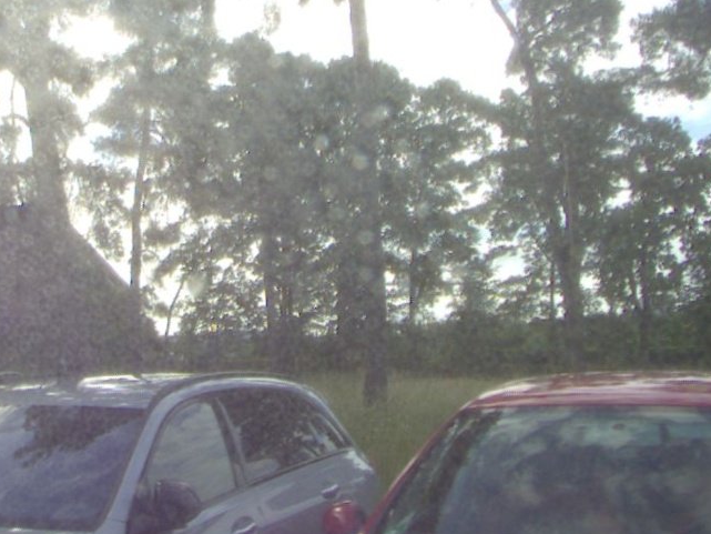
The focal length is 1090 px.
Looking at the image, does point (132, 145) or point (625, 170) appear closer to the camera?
point (132, 145)

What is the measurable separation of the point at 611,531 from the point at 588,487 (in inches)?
7.5

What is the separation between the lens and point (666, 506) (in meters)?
4.95

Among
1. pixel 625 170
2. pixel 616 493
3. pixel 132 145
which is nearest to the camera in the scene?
pixel 616 493

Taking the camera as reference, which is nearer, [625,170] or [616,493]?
[616,493]

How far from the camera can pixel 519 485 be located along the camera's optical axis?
522 centimetres

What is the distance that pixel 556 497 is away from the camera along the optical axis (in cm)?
445

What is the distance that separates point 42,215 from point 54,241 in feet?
6.79

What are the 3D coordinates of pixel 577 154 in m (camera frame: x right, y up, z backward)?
(9.79, 4.87, -55.12)

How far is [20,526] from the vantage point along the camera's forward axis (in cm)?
359

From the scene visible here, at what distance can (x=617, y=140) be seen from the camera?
55.7 m

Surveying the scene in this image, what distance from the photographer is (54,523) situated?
365 centimetres

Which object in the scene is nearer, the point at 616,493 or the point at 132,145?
the point at 616,493

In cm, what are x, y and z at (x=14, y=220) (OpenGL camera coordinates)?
(-418, 60, -1302)

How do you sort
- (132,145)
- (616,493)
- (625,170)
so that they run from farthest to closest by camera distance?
(625,170) → (132,145) → (616,493)

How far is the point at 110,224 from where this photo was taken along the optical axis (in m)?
14.1

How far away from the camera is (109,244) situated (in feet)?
44.9

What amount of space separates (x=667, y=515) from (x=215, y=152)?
9.30m

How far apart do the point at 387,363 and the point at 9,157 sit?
1446 cm

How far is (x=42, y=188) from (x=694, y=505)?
764 centimetres

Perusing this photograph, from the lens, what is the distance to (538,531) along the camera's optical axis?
14.4ft

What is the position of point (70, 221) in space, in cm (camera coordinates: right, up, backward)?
(-375, 61, -1408)

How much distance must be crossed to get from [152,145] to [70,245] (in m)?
2.49
